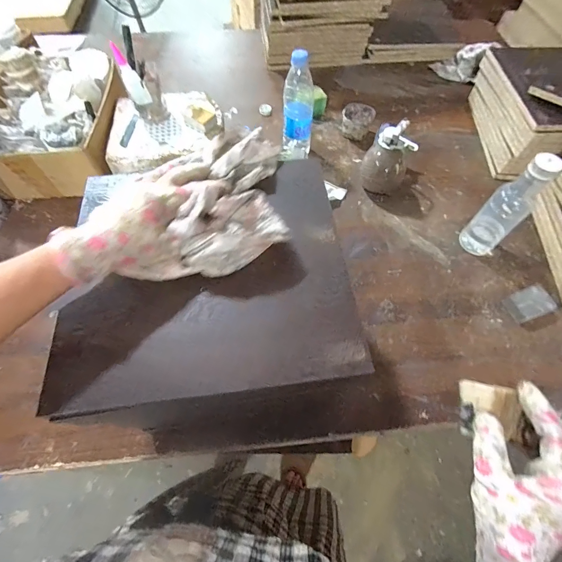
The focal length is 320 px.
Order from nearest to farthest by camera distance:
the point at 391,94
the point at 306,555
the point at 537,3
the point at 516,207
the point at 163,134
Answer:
1. the point at 306,555
2. the point at 516,207
3. the point at 163,134
4. the point at 391,94
5. the point at 537,3

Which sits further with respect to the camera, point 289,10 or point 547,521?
point 289,10

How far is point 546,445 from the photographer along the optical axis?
250 mm

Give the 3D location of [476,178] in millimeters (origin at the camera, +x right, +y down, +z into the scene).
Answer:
(453, -236, 738)

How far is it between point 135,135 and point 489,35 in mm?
1142

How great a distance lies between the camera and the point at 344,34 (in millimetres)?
863

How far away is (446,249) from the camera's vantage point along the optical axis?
655mm

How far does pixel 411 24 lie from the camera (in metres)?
1.056

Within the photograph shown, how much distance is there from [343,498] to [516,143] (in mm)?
1172

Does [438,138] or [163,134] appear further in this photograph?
[438,138]

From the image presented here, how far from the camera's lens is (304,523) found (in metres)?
0.541

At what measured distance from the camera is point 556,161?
47.4 centimetres

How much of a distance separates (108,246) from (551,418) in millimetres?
387

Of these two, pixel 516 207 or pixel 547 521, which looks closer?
pixel 547 521

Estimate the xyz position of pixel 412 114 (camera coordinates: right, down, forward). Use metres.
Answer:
(0.354, -0.448, 0.858)

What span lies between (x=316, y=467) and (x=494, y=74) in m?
1.281

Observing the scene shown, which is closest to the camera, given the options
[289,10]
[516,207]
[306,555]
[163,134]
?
[306,555]

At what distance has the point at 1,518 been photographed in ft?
3.546

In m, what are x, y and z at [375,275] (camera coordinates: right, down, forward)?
(0.182, -0.010, 0.614)

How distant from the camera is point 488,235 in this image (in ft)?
2.097

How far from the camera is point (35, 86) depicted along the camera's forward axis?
688 millimetres

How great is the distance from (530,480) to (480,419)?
4.9 centimetres

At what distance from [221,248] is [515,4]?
2525 mm
